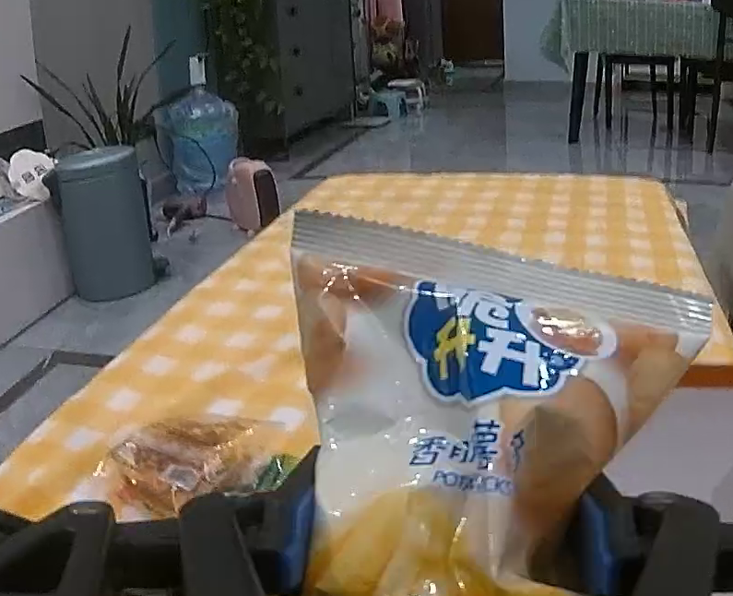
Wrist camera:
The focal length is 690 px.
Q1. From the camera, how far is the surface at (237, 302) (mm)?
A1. 739 mm

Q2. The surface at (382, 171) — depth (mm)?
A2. 2998 mm

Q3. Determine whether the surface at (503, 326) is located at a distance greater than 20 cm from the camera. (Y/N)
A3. N

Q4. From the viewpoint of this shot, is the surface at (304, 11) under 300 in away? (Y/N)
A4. Y

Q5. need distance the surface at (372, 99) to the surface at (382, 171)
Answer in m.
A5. 1.51 m

